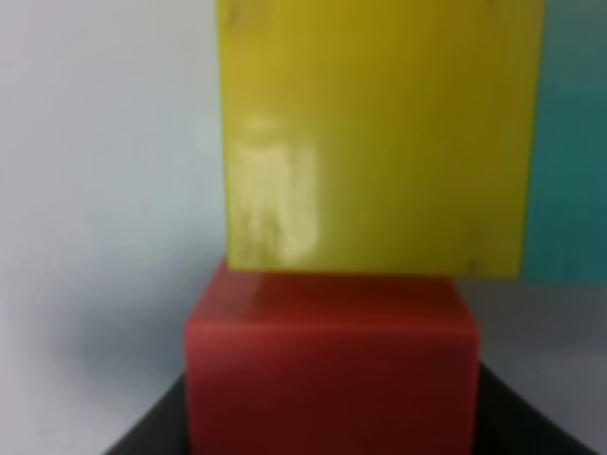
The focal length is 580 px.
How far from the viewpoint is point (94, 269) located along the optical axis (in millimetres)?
131

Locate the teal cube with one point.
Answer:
(575, 142)

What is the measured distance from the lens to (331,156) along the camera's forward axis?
80mm

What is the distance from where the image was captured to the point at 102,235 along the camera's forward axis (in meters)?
0.129

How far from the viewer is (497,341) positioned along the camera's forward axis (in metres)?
0.127

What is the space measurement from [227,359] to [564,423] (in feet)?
0.180

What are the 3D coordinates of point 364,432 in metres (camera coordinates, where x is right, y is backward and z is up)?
(0.010, -0.098, -0.034)

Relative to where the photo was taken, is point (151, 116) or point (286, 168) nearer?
point (286, 168)

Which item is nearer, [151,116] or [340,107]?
[340,107]

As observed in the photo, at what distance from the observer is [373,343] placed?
0.093 metres

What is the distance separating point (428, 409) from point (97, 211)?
0.265 feet

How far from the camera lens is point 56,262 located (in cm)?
13.2

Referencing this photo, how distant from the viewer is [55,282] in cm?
13.3

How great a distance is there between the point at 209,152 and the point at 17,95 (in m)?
0.043

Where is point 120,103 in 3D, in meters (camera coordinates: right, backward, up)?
(-0.039, -0.122, 0.026)

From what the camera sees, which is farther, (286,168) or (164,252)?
(164,252)

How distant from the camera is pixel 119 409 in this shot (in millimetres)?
96

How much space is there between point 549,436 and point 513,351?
16mm
